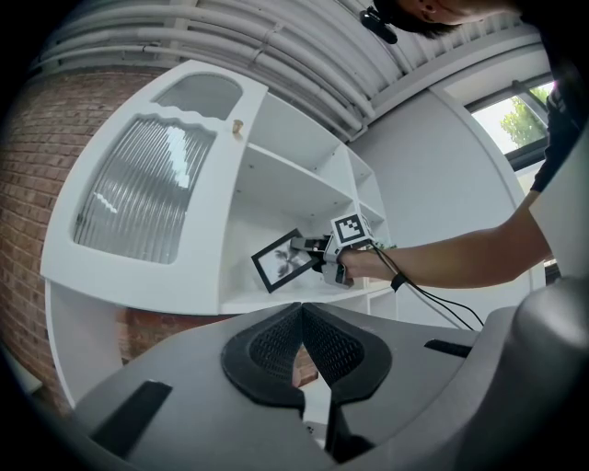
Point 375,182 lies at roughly 71.9 centimetres from the camera.
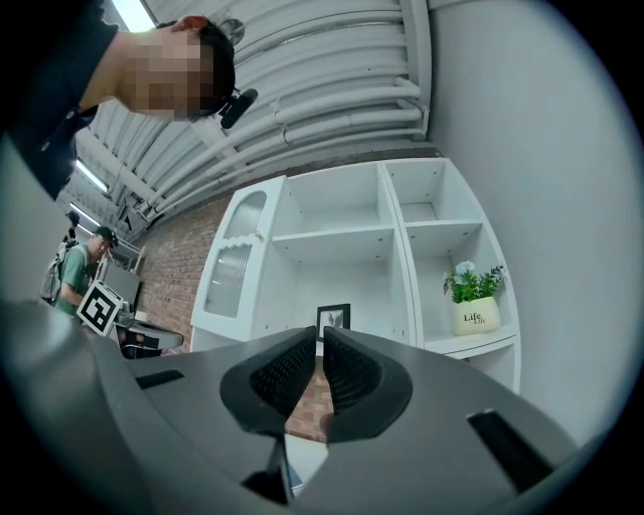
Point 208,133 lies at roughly 102.1 centimetres from the camera.
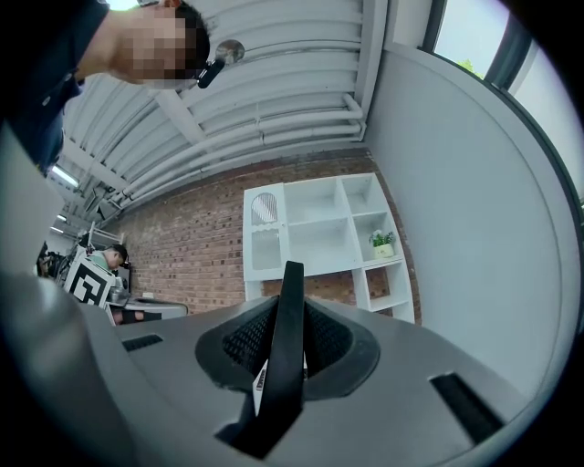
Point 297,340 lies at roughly 6.6 centimetres from the camera.
